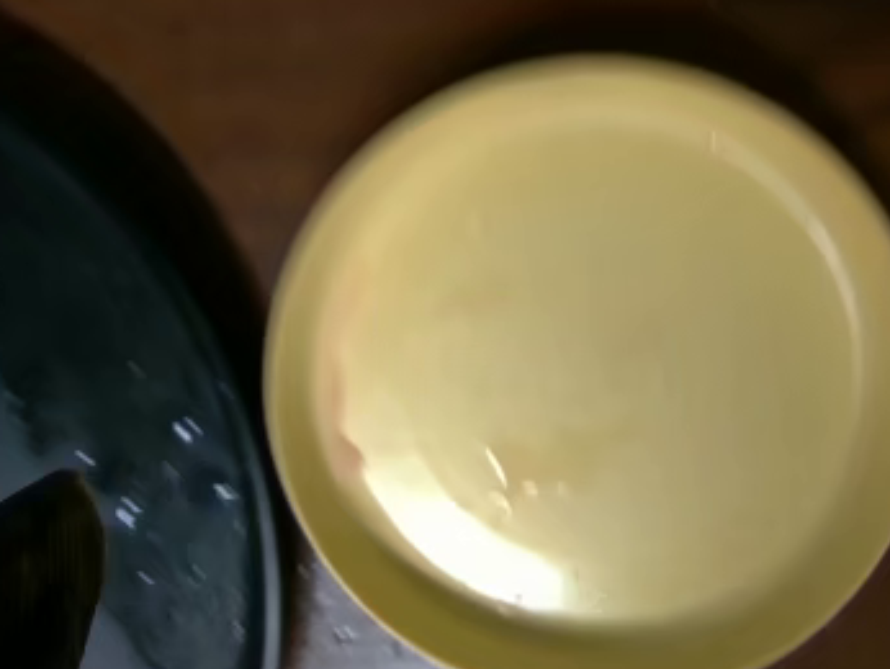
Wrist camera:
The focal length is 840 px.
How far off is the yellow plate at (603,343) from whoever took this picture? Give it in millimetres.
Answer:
257 mm
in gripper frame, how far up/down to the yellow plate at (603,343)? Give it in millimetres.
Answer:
Down 70 mm
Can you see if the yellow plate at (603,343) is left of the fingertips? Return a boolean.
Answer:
False
